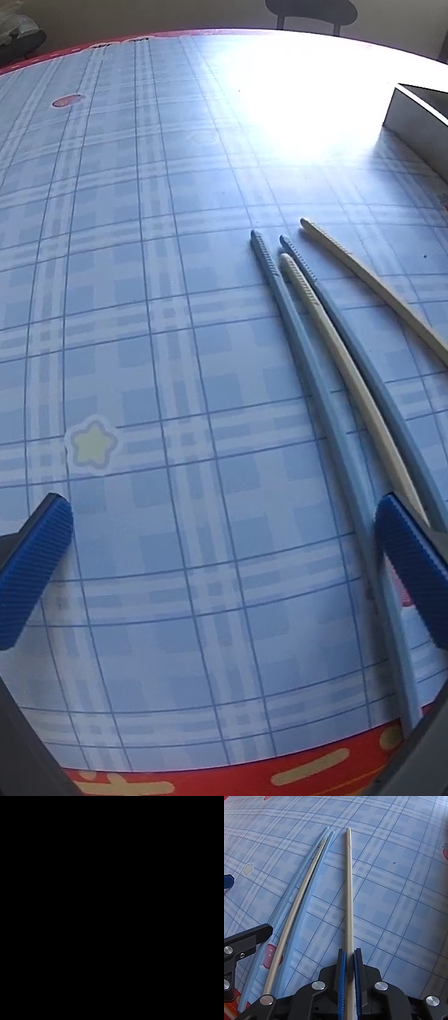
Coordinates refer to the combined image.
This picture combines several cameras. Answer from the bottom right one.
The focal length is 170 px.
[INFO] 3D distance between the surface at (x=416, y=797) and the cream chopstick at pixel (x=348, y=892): 170 mm.
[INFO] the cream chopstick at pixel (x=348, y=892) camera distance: 146 mm.
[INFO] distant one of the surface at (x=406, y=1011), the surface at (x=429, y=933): The surface at (x=429, y=933).
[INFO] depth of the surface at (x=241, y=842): 220 mm.
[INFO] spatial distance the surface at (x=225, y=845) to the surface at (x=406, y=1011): 326 mm.
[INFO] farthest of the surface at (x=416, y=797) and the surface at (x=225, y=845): The surface at (x=225, y=845).
